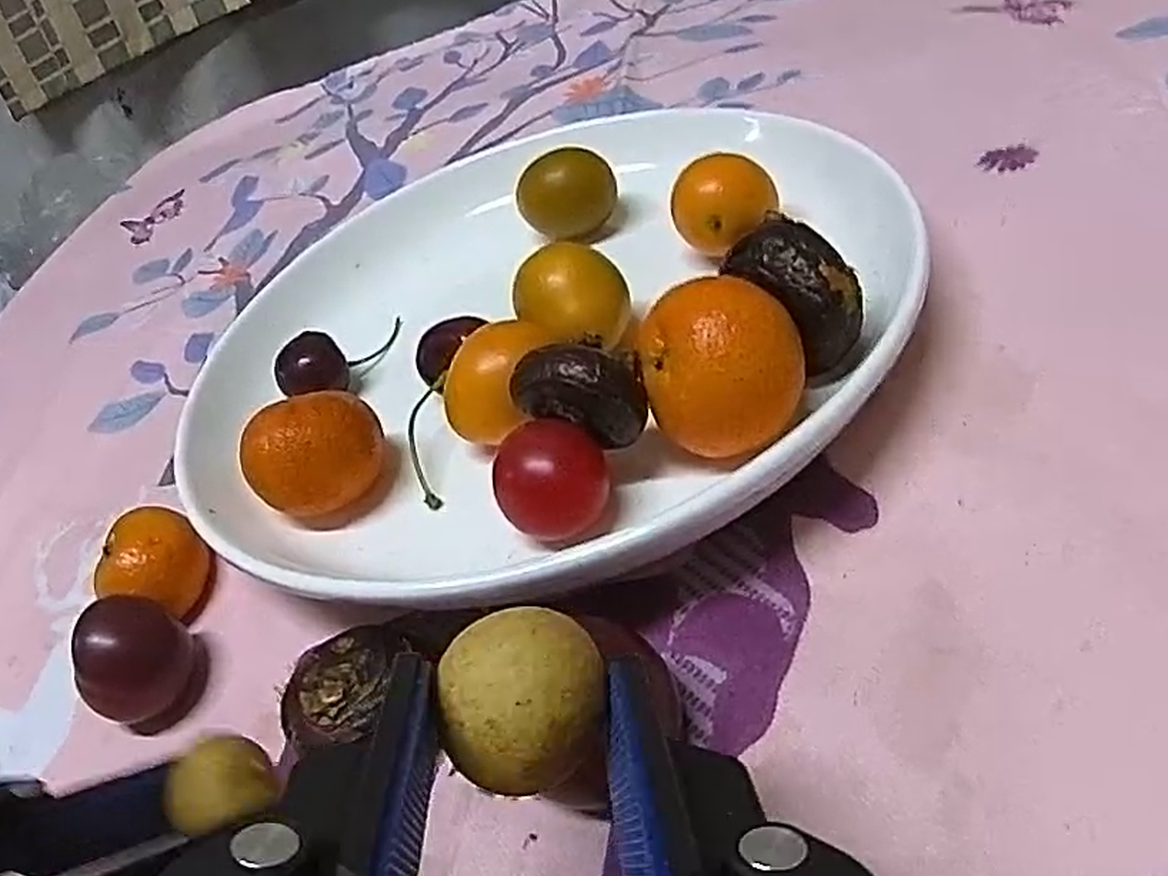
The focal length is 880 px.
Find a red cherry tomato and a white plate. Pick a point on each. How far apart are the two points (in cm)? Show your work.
Red cherry tomato: pixel (551, 475), depth ≈ 21.4 cm
White plate: pixel (440, 250), depth ≈ 37.1 cm
Offset across the image ≈ 10.3 cm
Depth offset = 37.1 - 21.4 = 15.7 cm
Straight-line distance = √(offset across the image² + depth offset²) = √(10.3² + 15.7²) = 18.8 cm
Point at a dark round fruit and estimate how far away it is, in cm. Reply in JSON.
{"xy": [130, 649], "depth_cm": 23.0}
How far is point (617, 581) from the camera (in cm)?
21.6
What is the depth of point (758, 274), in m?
0.220
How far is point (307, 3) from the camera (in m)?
1.084
